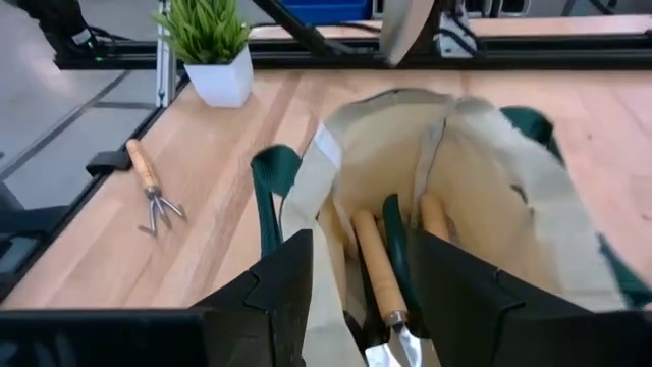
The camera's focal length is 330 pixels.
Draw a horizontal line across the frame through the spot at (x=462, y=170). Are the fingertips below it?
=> yes
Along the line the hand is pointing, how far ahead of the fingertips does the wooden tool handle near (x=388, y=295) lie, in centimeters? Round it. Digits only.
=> 8
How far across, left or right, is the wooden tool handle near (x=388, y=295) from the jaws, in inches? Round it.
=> 1 to the right
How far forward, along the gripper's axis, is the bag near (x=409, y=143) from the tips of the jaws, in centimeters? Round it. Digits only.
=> 12
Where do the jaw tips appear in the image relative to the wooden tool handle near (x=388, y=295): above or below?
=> above
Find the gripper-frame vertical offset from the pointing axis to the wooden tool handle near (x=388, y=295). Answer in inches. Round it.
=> 3 down
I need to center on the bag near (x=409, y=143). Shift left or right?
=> right
